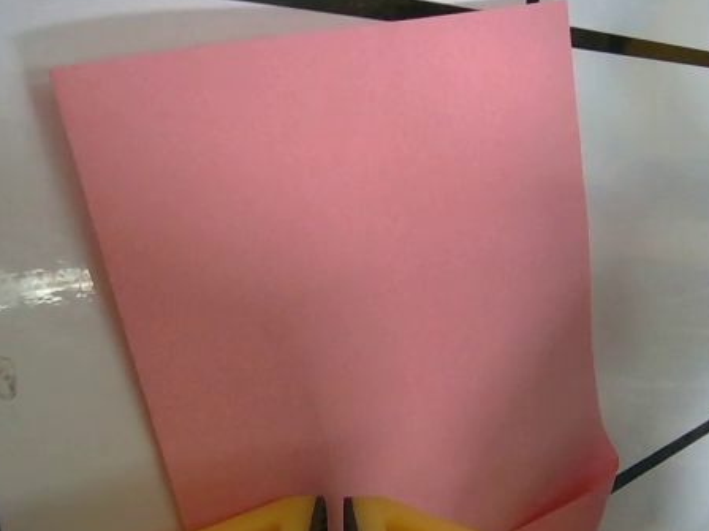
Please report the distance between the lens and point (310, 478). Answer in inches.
4
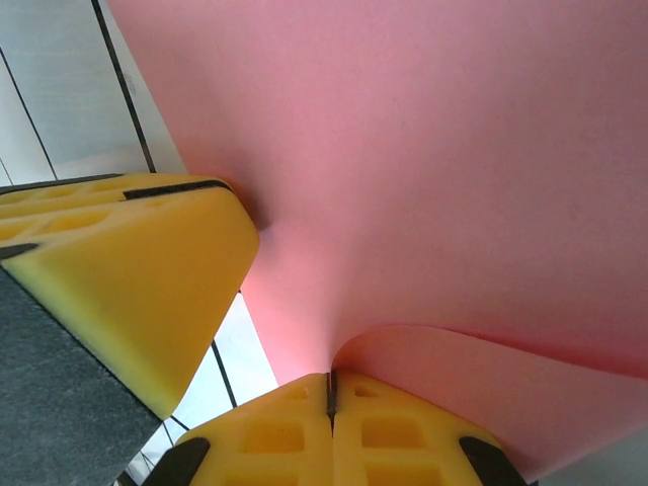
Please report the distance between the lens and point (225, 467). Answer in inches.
2
